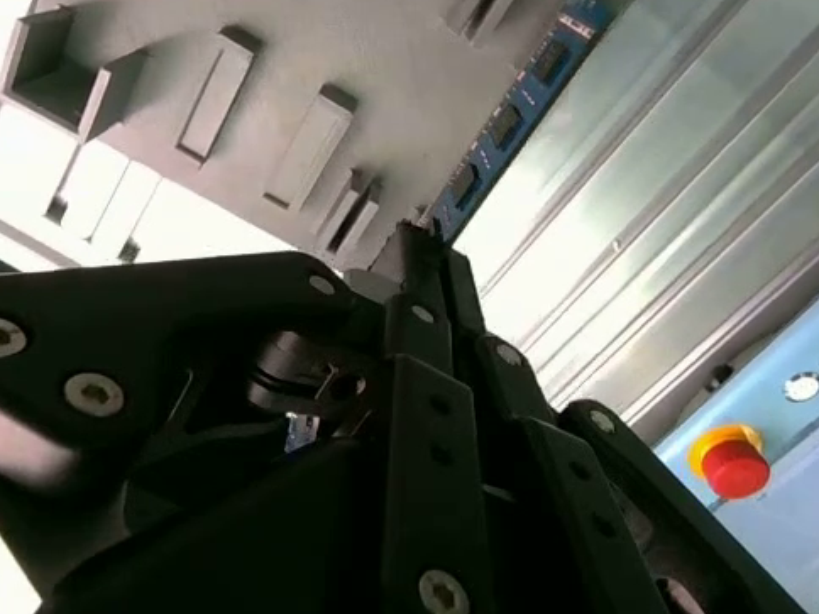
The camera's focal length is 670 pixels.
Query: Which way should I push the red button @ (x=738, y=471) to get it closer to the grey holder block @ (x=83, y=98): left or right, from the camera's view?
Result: left
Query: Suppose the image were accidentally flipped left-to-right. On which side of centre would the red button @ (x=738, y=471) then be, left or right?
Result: left
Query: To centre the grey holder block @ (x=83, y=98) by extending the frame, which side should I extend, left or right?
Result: left
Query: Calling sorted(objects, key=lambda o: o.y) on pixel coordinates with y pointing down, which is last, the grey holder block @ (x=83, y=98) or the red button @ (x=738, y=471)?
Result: the red button
